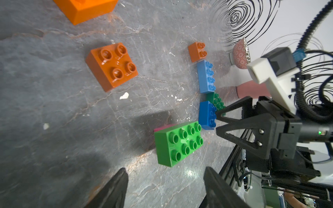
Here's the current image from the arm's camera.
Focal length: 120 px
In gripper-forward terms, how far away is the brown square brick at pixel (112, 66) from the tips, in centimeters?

4.2cm

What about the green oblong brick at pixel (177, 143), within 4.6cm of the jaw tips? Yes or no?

Yes

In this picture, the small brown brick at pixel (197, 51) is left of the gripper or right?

Right

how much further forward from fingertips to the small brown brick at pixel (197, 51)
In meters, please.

0.188m

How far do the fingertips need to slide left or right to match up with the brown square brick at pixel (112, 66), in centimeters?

Left by 4.6cm

